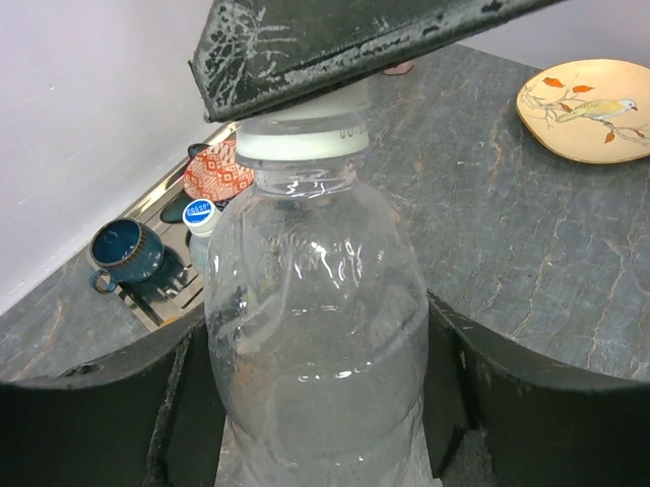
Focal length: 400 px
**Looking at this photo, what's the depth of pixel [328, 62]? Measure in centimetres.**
7.1 cm

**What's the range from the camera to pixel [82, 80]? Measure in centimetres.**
54.1 cm

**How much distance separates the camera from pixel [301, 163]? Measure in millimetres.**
88 mm

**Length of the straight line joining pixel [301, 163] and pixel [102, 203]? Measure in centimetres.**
66.9 cm

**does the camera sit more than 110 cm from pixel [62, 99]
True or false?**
false

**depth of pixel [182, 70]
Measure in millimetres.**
633 mm

